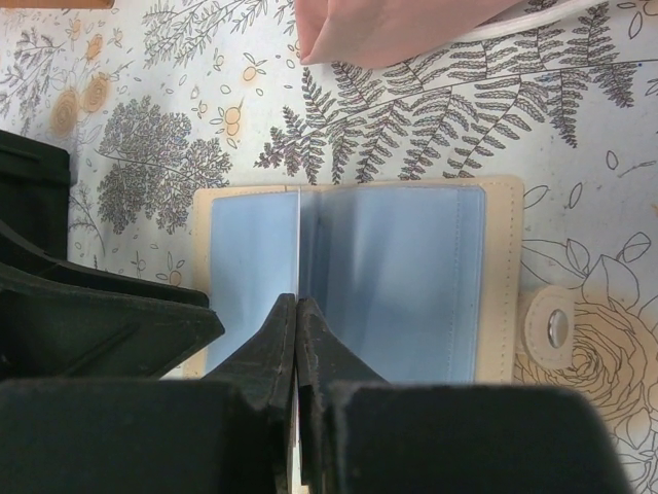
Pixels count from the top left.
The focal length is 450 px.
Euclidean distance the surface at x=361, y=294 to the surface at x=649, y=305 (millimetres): 96
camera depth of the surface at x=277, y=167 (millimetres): 220
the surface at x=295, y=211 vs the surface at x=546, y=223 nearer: surface at x=546, y=223
